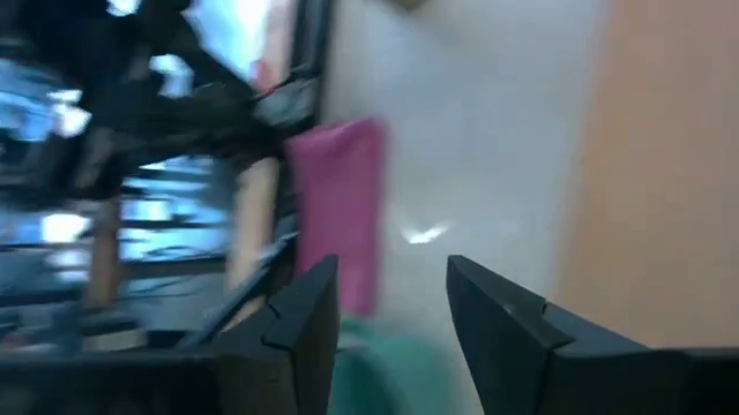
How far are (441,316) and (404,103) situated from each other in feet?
0.75

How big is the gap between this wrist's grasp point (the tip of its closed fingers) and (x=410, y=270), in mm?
296

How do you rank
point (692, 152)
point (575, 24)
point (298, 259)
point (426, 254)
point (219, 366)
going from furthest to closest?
point (298, 259) > point (426, 254) > point (575, 24) > point (692, 152) > point (219, 366)

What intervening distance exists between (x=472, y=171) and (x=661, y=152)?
0.21m

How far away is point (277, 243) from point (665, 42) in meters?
0.43

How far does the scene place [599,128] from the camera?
156 millimetres

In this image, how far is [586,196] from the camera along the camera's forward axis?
15.8 cm

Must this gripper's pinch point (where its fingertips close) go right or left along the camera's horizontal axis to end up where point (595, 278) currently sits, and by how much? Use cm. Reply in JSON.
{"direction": "right", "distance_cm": 8.4}

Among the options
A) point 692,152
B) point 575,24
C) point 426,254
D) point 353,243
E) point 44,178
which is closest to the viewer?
point 692,152

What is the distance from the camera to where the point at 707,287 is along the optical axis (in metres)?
0.13

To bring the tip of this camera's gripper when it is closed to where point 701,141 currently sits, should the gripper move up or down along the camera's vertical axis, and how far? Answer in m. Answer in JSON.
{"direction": "up", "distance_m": 0.043}

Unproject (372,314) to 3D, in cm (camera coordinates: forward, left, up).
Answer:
(43.2, -0.5, -12.3)

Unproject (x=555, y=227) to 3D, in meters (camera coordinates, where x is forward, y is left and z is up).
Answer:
(0.303, -0.152, -0.016)

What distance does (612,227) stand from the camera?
15.1 centimetres

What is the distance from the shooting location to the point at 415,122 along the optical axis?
0.40m

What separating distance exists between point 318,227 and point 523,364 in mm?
425

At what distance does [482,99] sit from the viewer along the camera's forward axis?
351mm

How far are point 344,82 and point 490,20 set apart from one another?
194 mm

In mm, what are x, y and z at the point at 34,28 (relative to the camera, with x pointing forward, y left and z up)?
(210, 188, 101)

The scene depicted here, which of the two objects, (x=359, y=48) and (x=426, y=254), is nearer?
(x=426, y=254)

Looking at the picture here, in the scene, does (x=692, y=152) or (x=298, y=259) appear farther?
(x=298, y=259)

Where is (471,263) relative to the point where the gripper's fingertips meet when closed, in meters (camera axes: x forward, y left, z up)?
(-0.010, -0.017, 0.004)

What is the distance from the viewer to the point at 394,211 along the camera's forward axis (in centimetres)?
41.7

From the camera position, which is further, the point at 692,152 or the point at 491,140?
the point at 491,140

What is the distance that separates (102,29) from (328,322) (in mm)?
250

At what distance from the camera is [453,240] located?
36.6cm

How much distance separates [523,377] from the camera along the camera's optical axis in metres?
0.07
